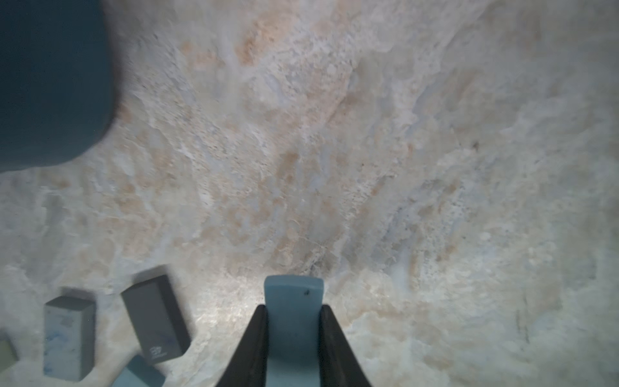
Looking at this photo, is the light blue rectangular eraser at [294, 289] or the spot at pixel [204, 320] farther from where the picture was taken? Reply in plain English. Comparing the spot at pixel [204, 320] and the light blue rectangular eraser at [294, 289], the more distant object is the spot at pixel [204, 320].
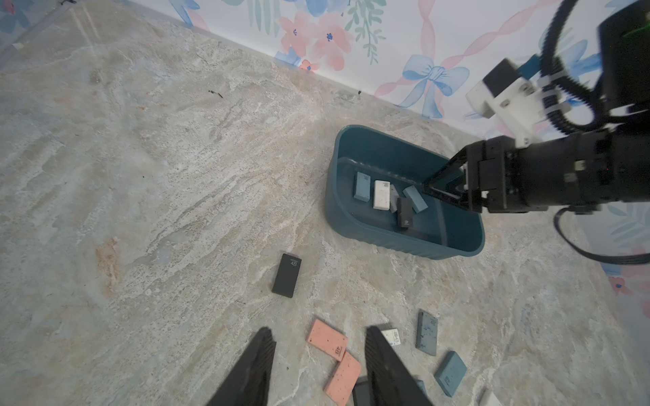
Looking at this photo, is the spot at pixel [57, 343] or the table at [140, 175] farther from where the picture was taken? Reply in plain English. Comparing the table at [140, 175] and the spot at pixel [57, 343], the more distant object is the table at [140, 175].
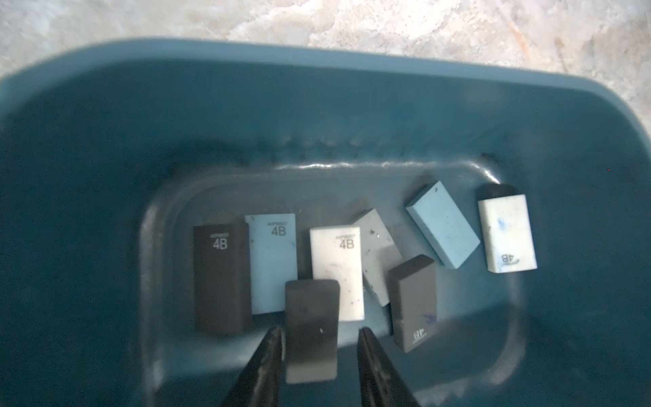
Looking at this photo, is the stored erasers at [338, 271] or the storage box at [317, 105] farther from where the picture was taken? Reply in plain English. Comparing the storage box at [317, 105] and the stored erasers at [338, 271], the more distant object is the stored erasers.
